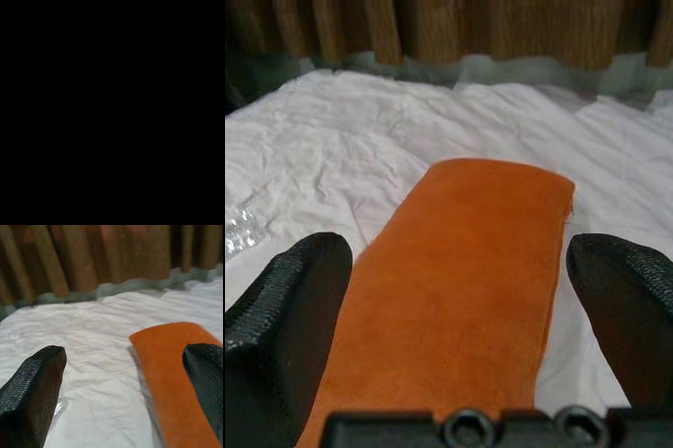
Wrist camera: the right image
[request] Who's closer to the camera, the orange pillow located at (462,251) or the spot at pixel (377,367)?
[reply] The spot at pixel (377,367)
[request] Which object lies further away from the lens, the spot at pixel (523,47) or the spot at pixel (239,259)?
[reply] The spot at pixel (523,47)
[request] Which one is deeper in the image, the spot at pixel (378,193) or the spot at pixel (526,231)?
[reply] The spot at pixel (378,193)
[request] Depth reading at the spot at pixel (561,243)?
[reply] 0.451 metres
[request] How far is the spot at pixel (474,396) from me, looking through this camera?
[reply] 0.260 metres
